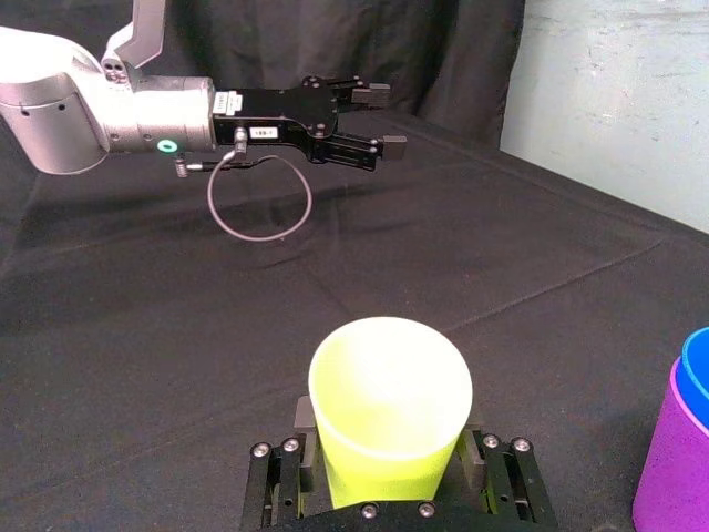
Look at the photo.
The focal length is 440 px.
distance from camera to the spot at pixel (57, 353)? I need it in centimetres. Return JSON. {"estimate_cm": 29.5}
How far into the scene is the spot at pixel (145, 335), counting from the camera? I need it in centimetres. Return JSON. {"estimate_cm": 30.8}
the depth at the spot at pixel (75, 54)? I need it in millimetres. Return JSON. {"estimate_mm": 313}
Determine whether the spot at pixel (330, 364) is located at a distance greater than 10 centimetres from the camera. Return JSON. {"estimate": true}
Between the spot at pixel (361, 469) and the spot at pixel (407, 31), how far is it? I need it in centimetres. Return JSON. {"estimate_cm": 78.3}
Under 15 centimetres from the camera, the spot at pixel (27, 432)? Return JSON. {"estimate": false}
